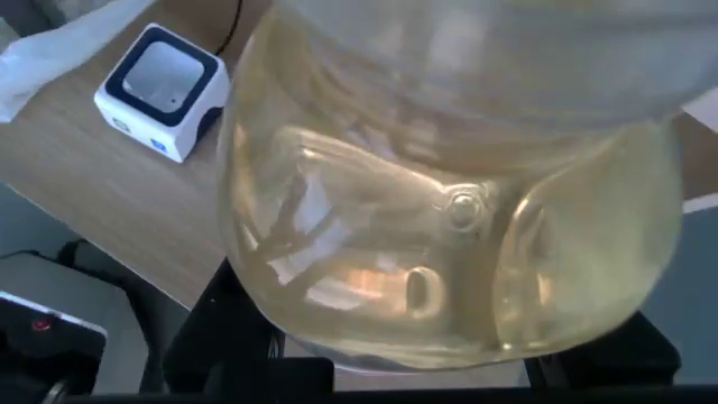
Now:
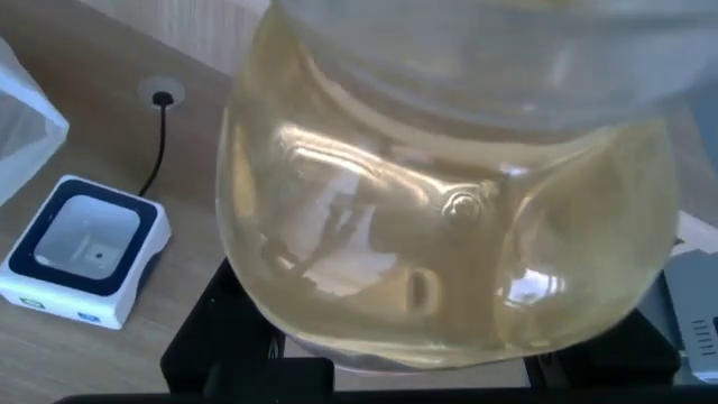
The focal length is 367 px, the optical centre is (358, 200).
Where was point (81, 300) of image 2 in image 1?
[153, 127]
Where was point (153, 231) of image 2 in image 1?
[213, 81]
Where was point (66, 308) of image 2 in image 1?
[144, 133]
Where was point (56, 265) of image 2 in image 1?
[138, 95]
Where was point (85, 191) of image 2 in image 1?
[165, 38]
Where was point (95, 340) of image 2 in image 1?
[164, 167]
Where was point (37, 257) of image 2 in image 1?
[124, 83]
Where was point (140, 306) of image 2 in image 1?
[199, 150]
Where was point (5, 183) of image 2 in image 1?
[108, 23]
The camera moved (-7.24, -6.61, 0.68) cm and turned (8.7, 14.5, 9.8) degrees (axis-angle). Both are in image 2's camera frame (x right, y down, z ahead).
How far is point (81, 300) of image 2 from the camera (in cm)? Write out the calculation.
In image 1: (153, 127)
Lens distortion: small
Without the rotation = (153, 127) rotated by (-8.7, -14.5, -9.8) degrees = (5, 226)
Disparity in x = 5 - 81 = -76 px
Pixels from centre = 5 - 358 = -353 px
Depth = (focal length * move right - pixels from centre * move ahead) / disparity = (367 * (-7.24) - (-353) * 0.68) / (-76) = (-2657.08 - (-240.04)) / (-76) = -2417.04 / (-76) = 31.8 cm
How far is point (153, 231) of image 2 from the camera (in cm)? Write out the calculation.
In image 1: (213, 81)
Lens distortion: small
Without the rotation = (213, 81) rotated by (-8.7, -14.5, -9.8) degrees = (82, 164)
Disparity in x = 82 - 153 = -71 px
Pixels from centre = 82 - 358 = -276 px
Depth = (focal length * move right - pixels from centre * move ahead) / disparity = (367 * (-7.24) - (-276) * 0.68) / (-71) = (-2657.08 - (-187.68)) / (-71) = -2469.4 / (-71) = 34.8 cm
